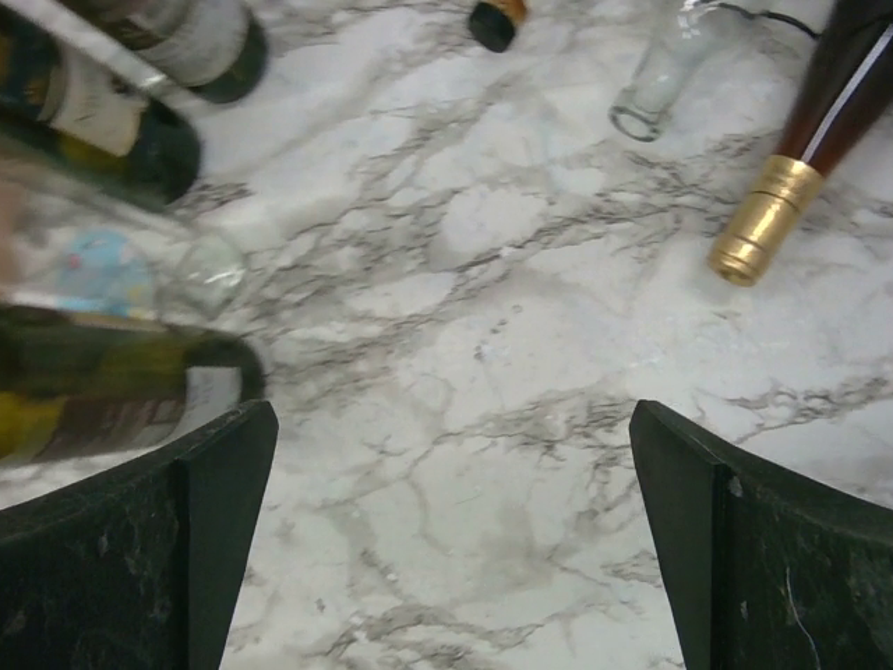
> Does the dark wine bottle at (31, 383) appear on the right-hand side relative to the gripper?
no
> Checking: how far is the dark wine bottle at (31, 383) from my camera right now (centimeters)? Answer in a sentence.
It's 24.5 cm away.
